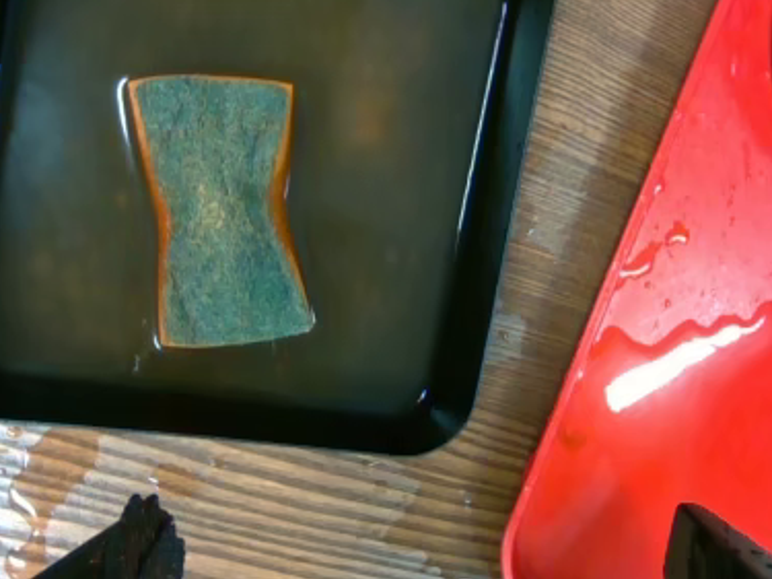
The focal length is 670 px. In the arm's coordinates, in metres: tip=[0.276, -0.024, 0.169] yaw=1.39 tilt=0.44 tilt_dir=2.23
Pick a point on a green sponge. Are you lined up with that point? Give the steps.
Green sponge: at (208, 118)
Spot straight below the gripper: (286, 332)
Error right in the image: about -0.026 m
Error up in the image: about 0.077 m
Image right, in the arm's axes = (cos(yaw), sin(yaw)) = (cos(1.39), sin(1.39)) = (0.180, 0.984)
Image up, in the arm's axes = (-sin(yaw), cos(yaw)) = (-0.984, 0.180)
Move = error right * image right + error up * image up = -0.026 * (0.180, 0.984) + 0.077 * (-0.984, 0.180) = (-0.080, -0.012) m
New position = tip + move = (0.276, -0.024) + (-0.080, -0.012) = (0.196, -0.036) m
Length of the move = sqrt((-0.080)^2 + (-0.012)^2) = 0.081 m
Lined up (within 0.02 m)? 0.081 >= 0.02, so no
